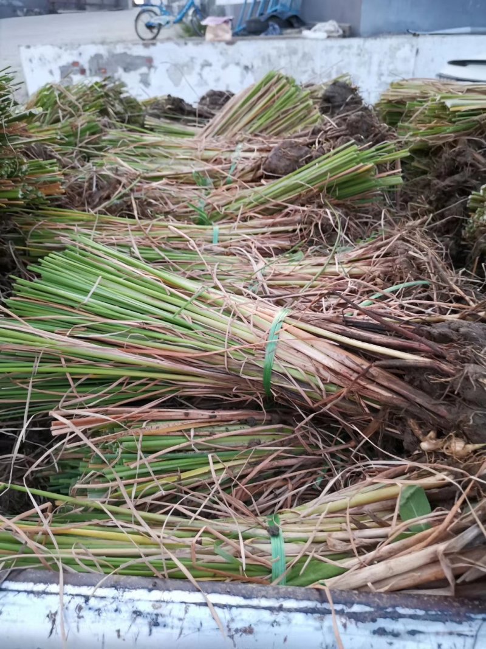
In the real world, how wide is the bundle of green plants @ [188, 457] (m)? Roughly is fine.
0.13 m

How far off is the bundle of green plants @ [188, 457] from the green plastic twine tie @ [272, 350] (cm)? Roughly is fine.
18 cm

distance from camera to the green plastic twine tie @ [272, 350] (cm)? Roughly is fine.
94 cm

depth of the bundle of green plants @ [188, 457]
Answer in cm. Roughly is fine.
93 cm

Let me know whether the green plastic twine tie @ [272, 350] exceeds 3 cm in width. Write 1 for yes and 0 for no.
0

